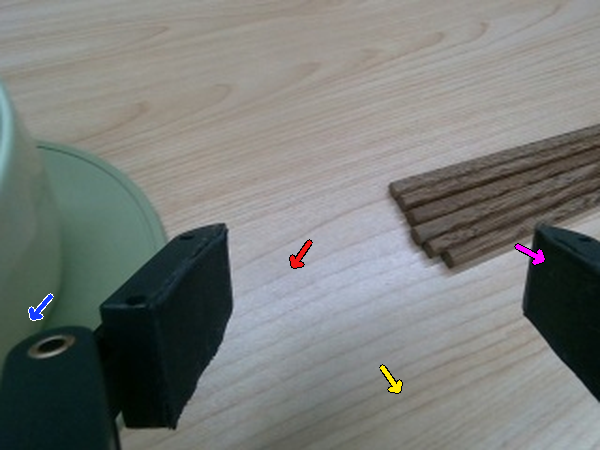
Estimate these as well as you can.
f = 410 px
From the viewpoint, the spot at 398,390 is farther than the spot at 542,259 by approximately 0.05 m.
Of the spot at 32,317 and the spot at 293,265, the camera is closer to the spot at 32,317.
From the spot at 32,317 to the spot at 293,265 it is 0.08 m.
